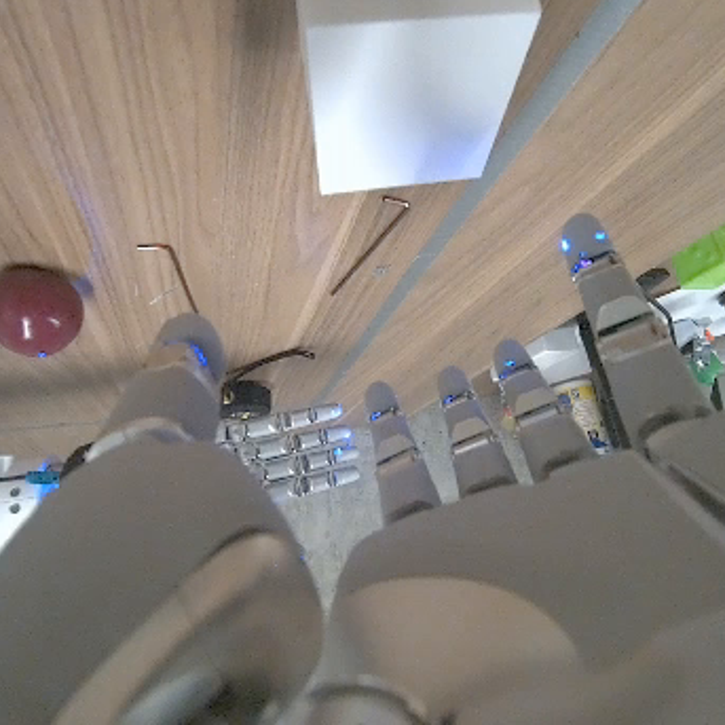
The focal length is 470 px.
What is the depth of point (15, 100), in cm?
19.8
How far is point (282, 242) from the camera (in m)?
0.33
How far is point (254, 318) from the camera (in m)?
0.43
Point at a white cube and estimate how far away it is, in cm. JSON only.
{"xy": [415, 28], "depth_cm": 13.3}
